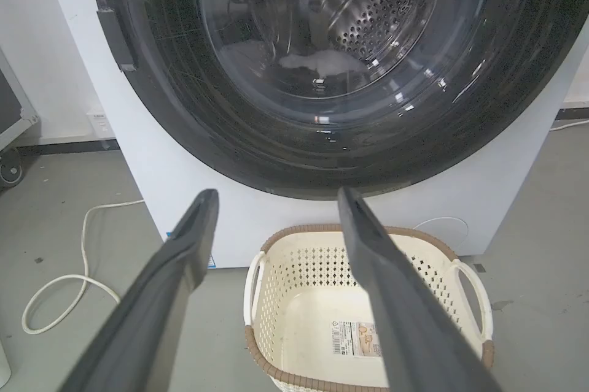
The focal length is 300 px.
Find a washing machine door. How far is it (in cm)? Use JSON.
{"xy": [333, 148], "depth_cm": 39.7}
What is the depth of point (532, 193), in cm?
74.1
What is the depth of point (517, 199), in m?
0.728
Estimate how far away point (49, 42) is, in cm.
86.7
